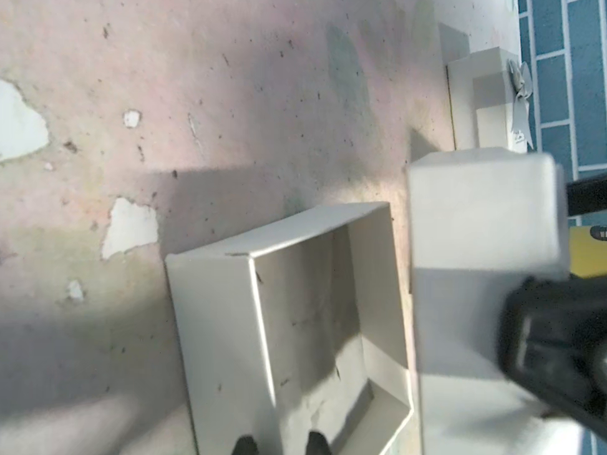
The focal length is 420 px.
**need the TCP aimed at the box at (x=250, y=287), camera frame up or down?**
Up

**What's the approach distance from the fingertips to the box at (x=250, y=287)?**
0.01 m

